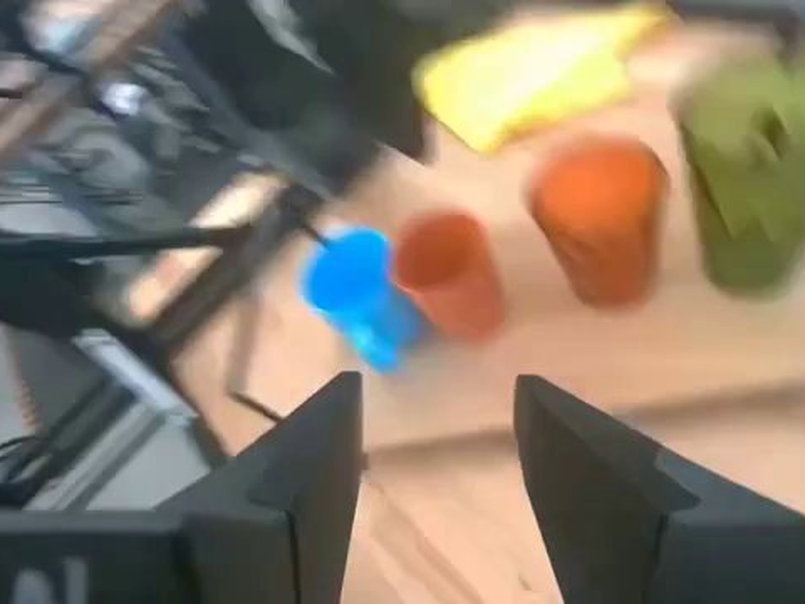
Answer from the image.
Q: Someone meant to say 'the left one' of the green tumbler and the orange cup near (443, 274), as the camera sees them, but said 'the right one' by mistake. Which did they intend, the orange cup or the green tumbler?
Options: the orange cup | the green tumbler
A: the orange cup
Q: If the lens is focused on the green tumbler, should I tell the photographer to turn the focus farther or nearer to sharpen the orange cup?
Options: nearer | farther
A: farther
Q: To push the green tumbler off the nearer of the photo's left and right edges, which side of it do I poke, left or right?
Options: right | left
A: left
